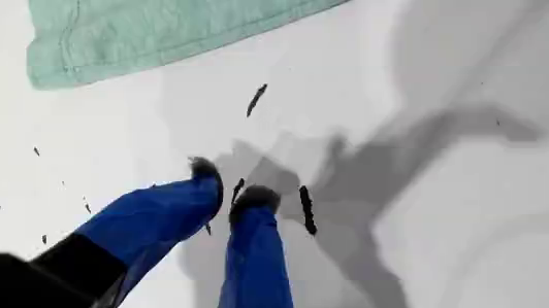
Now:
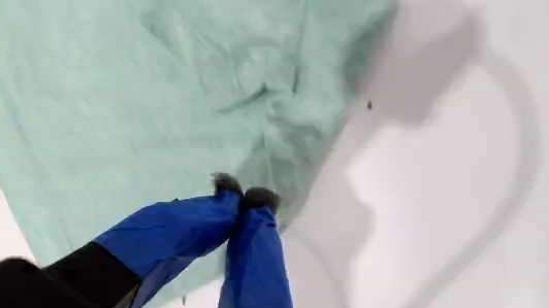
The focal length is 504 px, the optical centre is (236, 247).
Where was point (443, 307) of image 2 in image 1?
out of view
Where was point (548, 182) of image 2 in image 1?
out of view
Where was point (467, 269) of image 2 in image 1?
out of view
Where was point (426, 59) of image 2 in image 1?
out of view
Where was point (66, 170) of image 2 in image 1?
out of view
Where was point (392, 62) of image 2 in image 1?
out of view
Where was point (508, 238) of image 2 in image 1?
out of view
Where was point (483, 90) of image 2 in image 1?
out of view
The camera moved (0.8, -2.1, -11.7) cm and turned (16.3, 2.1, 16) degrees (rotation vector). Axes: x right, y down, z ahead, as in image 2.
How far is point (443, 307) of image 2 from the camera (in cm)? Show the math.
Same point in image 1: out of view, so can't triangulate
Depth by eye: about 22.9 cm
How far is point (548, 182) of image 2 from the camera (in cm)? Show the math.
Same point in image 1: out of view, so can't triangulate
Depth by eye: about 20.5 cm
